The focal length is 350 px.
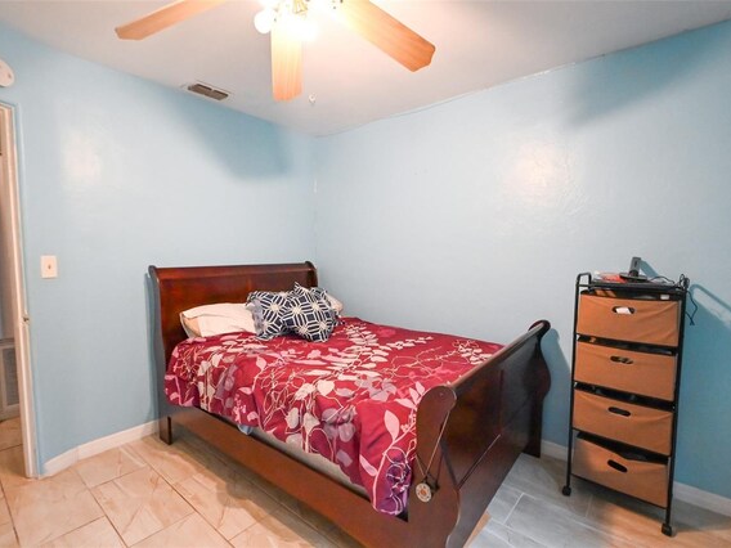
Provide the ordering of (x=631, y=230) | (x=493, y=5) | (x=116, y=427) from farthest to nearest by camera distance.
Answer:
(x=116, y=427) → (x=631, y=230) → (x=493, y=5)

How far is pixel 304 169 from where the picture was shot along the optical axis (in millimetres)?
3419

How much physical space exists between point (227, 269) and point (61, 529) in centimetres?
167

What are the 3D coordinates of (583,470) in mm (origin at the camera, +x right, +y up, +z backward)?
(1133, -1018, -1819)

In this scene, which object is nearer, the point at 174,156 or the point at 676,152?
the point at 676,152

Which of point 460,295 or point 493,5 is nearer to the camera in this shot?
point 493,5

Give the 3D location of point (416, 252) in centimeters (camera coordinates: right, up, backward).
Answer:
(41, 17, -281)

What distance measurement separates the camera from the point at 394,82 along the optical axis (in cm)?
233

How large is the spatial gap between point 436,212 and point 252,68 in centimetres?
155

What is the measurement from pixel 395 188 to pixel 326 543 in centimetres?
236

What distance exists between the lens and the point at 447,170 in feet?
8.56

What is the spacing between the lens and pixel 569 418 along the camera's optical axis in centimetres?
198

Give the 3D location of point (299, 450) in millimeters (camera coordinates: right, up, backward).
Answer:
(-299, -802, -1604)

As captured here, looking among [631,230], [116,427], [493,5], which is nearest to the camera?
[493,5]

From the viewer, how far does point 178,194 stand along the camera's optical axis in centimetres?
255

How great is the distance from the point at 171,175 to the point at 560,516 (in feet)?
10.1

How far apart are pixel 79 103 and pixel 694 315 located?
361 cm

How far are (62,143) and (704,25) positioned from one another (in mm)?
3454

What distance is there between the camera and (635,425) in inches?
65.2

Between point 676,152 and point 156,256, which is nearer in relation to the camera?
point 676,152

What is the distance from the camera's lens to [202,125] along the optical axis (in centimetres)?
265

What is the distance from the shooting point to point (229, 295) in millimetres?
2731

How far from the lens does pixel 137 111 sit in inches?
92.1
